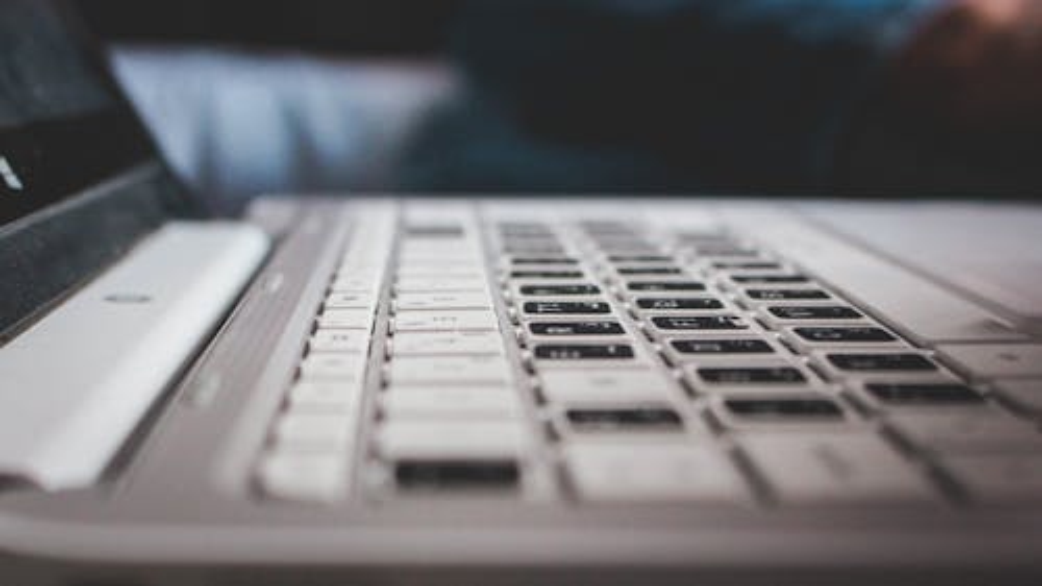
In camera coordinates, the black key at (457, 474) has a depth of 13.1 cm.
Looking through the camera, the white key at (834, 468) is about 13.1 cm away.
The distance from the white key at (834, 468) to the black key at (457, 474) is 3.4 cm.
